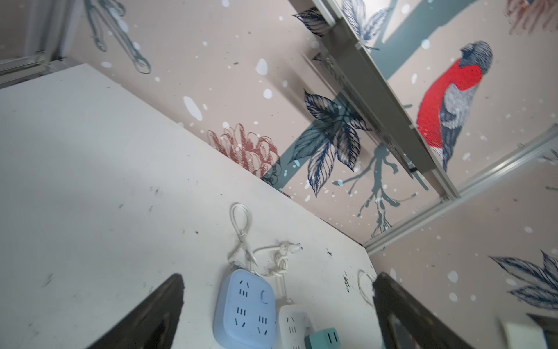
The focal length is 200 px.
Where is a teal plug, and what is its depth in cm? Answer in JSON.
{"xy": [330, 336], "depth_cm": 32.8}
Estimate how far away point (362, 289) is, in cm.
66.1
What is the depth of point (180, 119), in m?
0.522
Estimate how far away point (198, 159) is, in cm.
47.6
